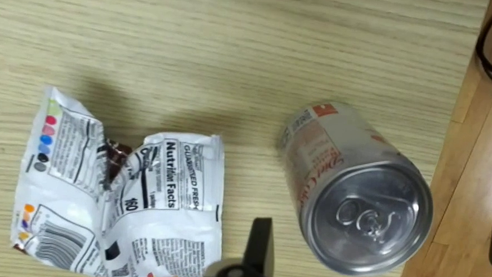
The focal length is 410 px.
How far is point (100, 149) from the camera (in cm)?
20.4
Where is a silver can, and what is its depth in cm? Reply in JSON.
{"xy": [360, 192], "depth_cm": 16.3}
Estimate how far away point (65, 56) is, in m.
0.219
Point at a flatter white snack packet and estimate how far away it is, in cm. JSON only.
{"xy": [128, 228], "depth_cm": 23.4}
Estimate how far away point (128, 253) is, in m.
0.241
